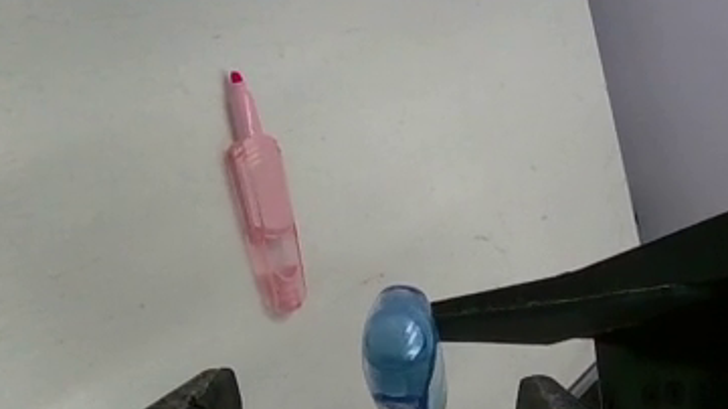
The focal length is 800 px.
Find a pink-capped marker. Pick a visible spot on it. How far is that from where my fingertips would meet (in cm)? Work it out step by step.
Where the fingertips would meet: at (374, 390), depth ≈ 14.9 cm
Pink-capped marker: at (253, 160), depth ≈ 37.2 cm
Ahead = object depth − fingertip depth = 37.2 − 14.9 = 22.3 cm
Right of the fingertips ≈ -6.5 cm
Down from the fingertips ≈ -8.2 cm
Distance = √(ahead² + right² + down²) = √(22.3² + (-6.5)² + (-8.2)²) = 24.6 cm
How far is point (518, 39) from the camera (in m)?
0.576
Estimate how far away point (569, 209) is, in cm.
62.3
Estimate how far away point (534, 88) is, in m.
0.589
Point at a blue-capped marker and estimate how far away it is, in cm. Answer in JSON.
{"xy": [399, 345], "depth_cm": 15.0}
